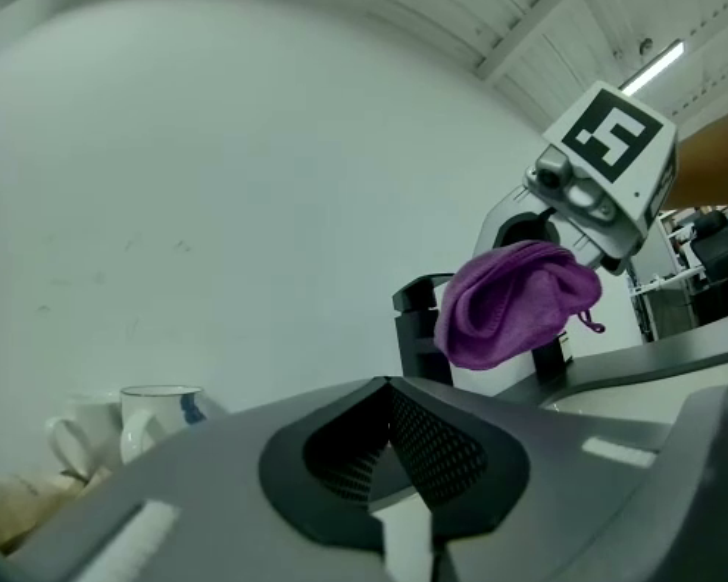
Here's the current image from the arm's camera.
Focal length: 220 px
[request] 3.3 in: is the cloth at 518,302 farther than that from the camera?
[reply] Yep.
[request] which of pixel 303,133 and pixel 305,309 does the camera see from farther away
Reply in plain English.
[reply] Pixel 303,133 is the farther one.
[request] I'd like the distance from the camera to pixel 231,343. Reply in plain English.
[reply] 8.9 in or so.
